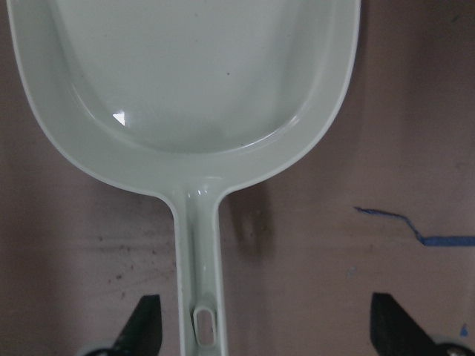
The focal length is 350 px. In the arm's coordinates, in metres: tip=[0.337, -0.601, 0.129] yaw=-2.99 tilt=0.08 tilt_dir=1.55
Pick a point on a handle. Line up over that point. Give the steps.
Handle: at (203, 337)
Where the gripper would land: (255, 212)
Gap right in the image ≈ -0.038 m
Gap up in the image ≈ -0.065 m
Image right, in the arm's axes = (cos(yaw), sin(yaw)) = (cos(-2.99), sin(-2.99)) = (-0.989, -0.151)
Image up, in the arm's axes = (-sin(yaw), cos(yaw)) = (0.151, -0.989)
Move = gap right × image right + gap up × image up = -0.038 × (-0.989, -0.151) + (-0.065) × (0.151, -0.989) = (0.028, 0.070) m
Goal = tip + move = (0.337, -0.601) + (0.028, 0.070) = (0.365, -0.531) m
Length of the move = √(0.028² + 0.070²) = 0.075 m
Already lined up (within 0.02 m)? 0.075 ≥ 0.02, so no
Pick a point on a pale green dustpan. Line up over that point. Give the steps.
Pale green dustpan: at (182, 101)
Where the gripper would land: (255, 212)
Gap right in the image ≈ -0.056 m
Gap up in the image ≈ 0.095 m
Image right, in the arm's axes = (cos(yaw), sin(yaw)) = (cos(-2.99), sin(-2.99)) = (-0.989, -0.151)
Image up, in the arm's axes = (-sin(yaw), cos(yaw)) = (0.151, -0.989)
Move = gap right × image right + gap up × image up = -0.056 × (-0.989, -0.151) + 0.095 × (0.151, -0.989) = (0.070, -0.085) m
Goal = tip + move = (0.337, -0.601) + (0.070, -0.085) = (0.407, -0.686) m
Length of the move = √(0.070² + (-0.085)²) = 0.110 m
Already lined up (within 0.02 m)? 0.110 ≥ 0.02, so no
